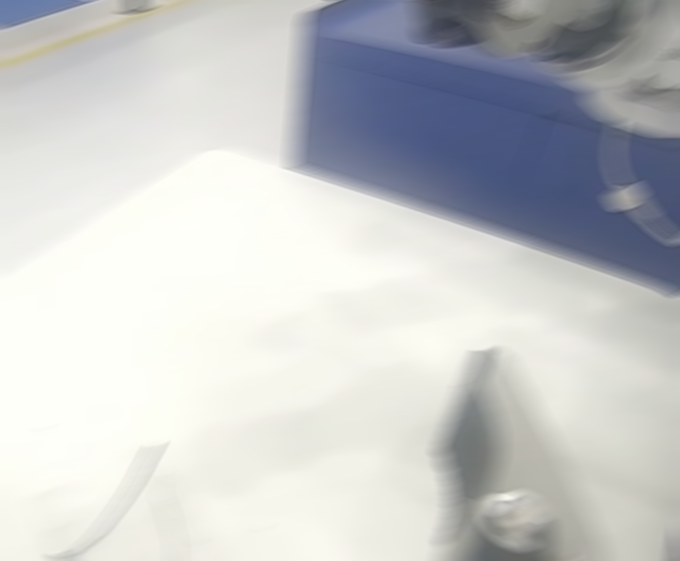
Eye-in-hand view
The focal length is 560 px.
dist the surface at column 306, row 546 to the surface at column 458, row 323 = 10.5 inches
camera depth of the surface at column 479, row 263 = 24.7 inches
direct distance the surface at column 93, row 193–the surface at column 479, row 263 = 65.0 inches
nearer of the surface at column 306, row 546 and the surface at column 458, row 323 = The surface at column 306, row 546
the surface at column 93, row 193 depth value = 74.7 inches
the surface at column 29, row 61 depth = 114.1 inches
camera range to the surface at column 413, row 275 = 23.6 inches
